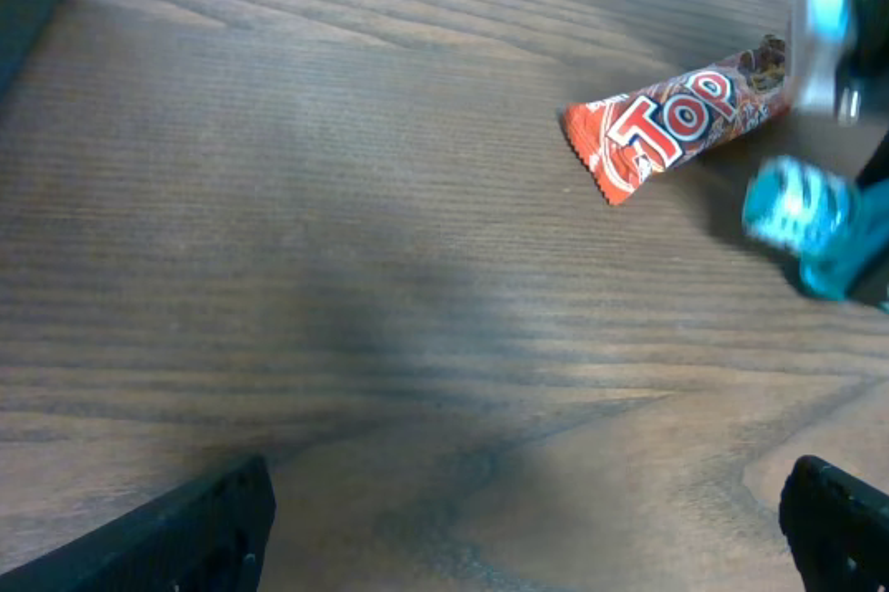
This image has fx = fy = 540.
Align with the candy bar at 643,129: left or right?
It's right for the candy bar at 643,129.

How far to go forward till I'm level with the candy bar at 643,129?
Still 18.8 cm.

